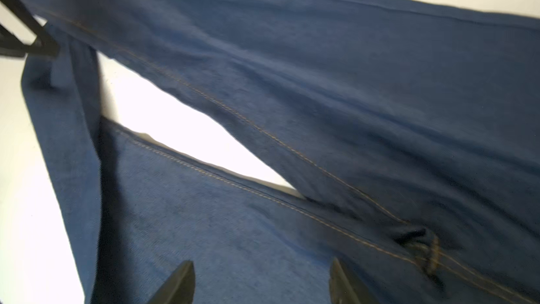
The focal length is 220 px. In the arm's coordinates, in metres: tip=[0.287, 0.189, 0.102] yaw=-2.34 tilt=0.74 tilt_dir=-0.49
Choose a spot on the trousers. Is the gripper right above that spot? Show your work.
Trousers: pixel (400, 103)
Where the gripper would land: (285, 241)
Gap right in the image ≈ 0.096 m
Gap up in the image ≈ 0.101 m
Image right, in the arm's axes = (cos(yaw), sin(yaw)) = (cos(-2.34), sin(-2.34)) = (-0.696, -0.718)
Image up, in the arm's axes = (-sin(yaw), cos(yaw)) = (0.718, -0.696)
Move = gap right × image right + gap up × image up = 0.096 × (-0.696, -0.718) + 0.101 × (0.718, -0.696) = (0.006, -0.139) m
Target = tip + move = (0.287, 0.189) + (0.006, -0.139) = (0.293, 0.050) m
Length of the move = √(0.006² + (-0.139)²) = 0.139 m
Lined up (within 0.02 m)? 0.139 ≥ 0.02, so no
